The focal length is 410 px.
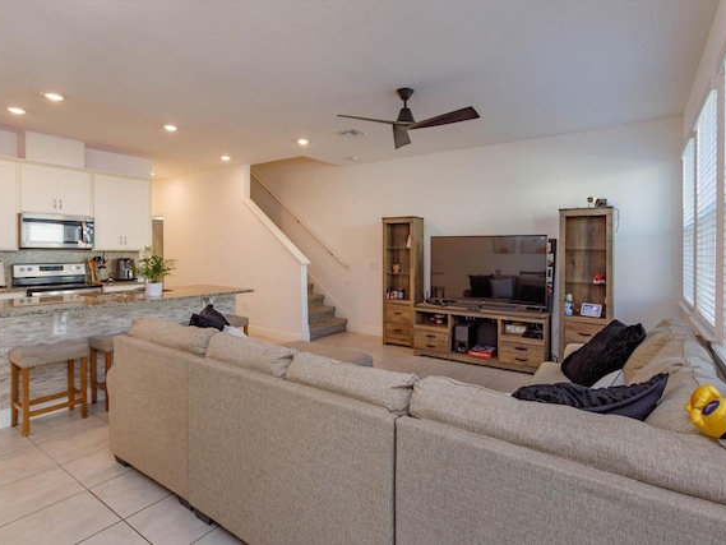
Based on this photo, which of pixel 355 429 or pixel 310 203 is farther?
pixel 310 203

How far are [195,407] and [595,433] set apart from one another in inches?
66.4

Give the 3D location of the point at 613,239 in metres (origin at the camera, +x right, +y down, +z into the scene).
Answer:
(2.59, -0.34, 4.20)

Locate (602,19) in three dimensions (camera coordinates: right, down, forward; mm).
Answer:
(1410, -1483, 2381)

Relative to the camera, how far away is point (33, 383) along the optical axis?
3326mm

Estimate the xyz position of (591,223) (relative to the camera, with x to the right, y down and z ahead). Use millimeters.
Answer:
(2494, -529, 4425)

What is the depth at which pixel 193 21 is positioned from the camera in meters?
2.43

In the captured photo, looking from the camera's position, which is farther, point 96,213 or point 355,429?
point 96,213

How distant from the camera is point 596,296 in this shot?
4405 mm

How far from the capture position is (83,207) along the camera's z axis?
5.22 metres

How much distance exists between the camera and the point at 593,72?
3.07 m

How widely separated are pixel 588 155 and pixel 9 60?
528cm

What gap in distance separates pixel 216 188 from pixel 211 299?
113 inches

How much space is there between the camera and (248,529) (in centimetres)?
176

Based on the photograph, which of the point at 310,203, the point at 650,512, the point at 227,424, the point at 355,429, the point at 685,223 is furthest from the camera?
the point at 310,203

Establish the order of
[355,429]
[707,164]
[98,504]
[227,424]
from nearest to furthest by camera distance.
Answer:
[355,429] → [227,424] → [98,504] → [707,164]

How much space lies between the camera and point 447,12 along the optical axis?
7.59 feet

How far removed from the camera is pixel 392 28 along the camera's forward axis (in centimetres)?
250

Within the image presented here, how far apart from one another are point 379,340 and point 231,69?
406 centimetres

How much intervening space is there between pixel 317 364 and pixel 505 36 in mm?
2326

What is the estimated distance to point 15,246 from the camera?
4724 millimetres

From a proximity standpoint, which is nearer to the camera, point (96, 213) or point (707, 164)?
point (707, 164)

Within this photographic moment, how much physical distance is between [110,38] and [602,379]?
12.1 ft
